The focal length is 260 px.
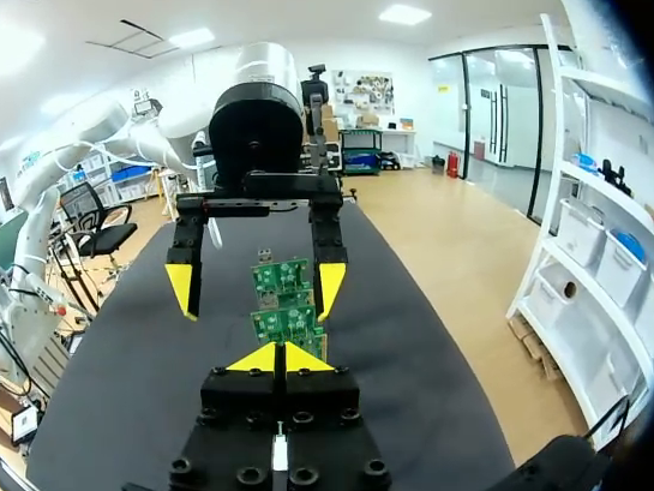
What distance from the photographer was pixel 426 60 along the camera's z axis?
351.9 cm

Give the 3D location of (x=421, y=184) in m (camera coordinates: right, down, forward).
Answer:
(1.415, -0.898, 3.502)

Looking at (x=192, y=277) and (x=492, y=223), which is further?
(x=492, y=223)

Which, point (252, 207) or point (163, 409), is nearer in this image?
point (252, 207)

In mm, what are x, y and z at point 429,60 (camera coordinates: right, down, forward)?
(2038, -3408, 3519)

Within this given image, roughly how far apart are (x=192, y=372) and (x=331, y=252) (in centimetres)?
28.6

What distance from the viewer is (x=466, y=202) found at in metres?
2.893

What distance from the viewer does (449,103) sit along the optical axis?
142.45 inches

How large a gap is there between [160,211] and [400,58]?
4.719m

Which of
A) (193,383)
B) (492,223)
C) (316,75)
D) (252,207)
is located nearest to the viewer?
(252,207)

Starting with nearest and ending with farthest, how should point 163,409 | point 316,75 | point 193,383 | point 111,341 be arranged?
point 163,409 → point 193,383 → point 111,341 → point 316,75

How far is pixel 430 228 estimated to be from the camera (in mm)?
2306

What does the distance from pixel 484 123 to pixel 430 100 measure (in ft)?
3.784

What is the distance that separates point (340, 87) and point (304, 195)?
14.142ft

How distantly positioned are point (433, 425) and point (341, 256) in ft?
0.797

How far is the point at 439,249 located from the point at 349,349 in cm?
188.1

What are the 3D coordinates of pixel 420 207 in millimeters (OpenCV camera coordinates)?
(1080, -440, 2758)

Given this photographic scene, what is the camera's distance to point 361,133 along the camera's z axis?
12.877 ft

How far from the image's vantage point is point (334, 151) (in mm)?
3593

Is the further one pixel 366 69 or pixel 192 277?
pixel 366 69

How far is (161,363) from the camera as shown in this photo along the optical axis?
0.301 m

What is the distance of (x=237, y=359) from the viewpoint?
1.067 feet

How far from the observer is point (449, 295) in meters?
1.507
